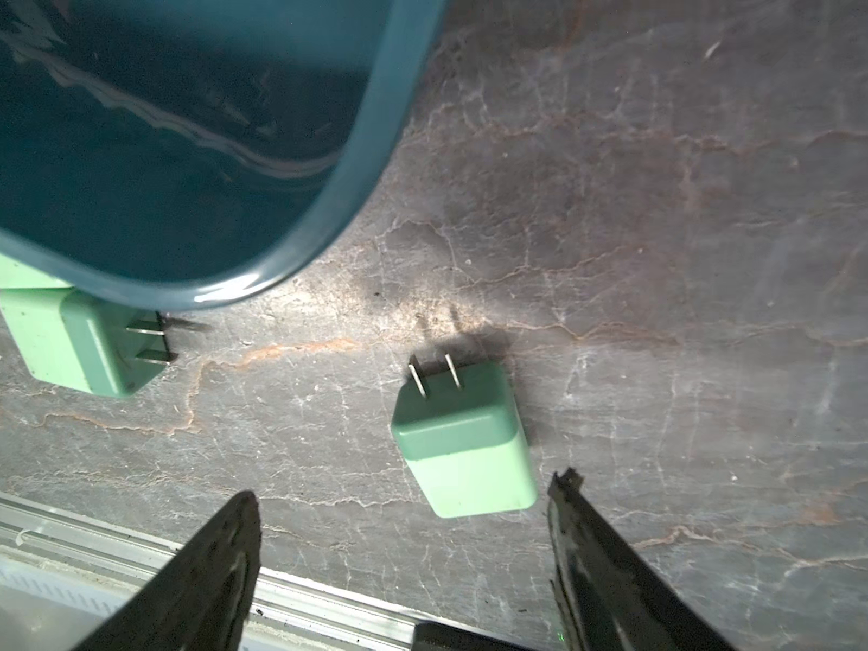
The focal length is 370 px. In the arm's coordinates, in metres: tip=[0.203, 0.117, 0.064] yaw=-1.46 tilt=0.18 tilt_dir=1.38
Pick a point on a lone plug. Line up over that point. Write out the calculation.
Lone plug: at (466, 445)
Spot straight below the gripper: (418, 438)
Offset right in the image ≈ 0.016 m
Offset up in the image ≈ 0.000 m
Image right, in the arm's axes = (cos(yaw), sin(yaw)) = (cos(-1.46), sin(-1.46)) = (0.111, -0.994)
Image up, in the arm's axes = (-sin(yaw), cos(yaw)) = (0.994, 0.111)
Move = offset right × image right + offset up × image up = 0.016 × (0.111, -0.994) + 0.000 × (0.994, 0.111) = (0.002, -0.016) m
Goal = tip + move = (0.203, 0.117) + (0.002, -0.016) = (0.205, 0.101) m
Distance to move = √(0.002² + (-0.016)²) = 0.016 m
Lined up before the move (within 0.02 m)? 0.016 < 0.02, so yes
